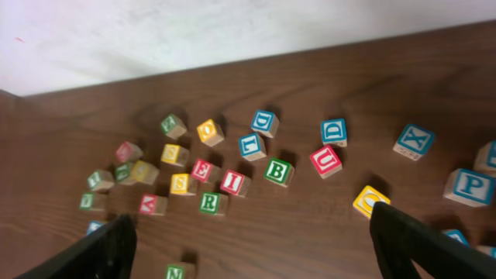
> fingertips to the yellow block at 171,148, forward component along the gripper's axis only?
(A) 0.306 meters
(B) 0.141 meters
(A) 0.306 meters
> fingertips to the cube at 369,197, forward component along the gripper's axis only?
(A) 0.060 meters
(B) 0.099 meters
(C) 0.165 meters
(D) 0.275 meters
(C) 0.165 meters
> Where does the yellow block at 171,148 sit laterally compared with the fingertips?
(A) 0.127 meters to the right
(B) 0.127 meters to the left
(B) 0.127 meters to the left
